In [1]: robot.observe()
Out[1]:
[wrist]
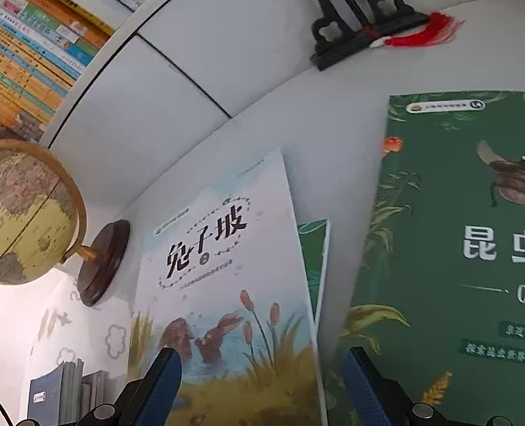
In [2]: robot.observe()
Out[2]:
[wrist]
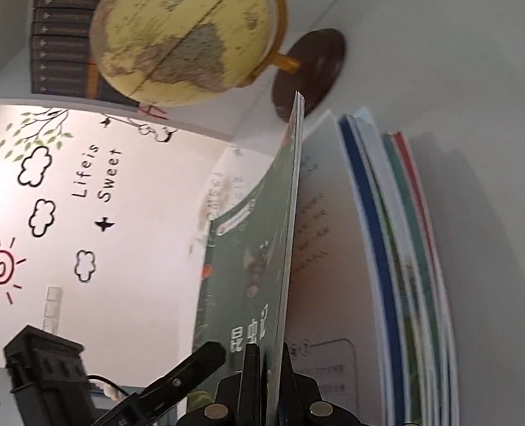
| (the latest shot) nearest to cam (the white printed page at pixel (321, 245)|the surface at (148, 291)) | The white printed page at pixel (321, 245) |
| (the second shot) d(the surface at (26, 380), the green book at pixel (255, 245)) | 0.182 m |
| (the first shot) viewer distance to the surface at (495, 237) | 0.101 m |
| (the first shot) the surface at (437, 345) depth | 0.093 m |
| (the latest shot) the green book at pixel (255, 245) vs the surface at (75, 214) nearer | The green book at pixel (255, 245) |
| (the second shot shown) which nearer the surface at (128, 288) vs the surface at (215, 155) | The surface at (128, 288) |
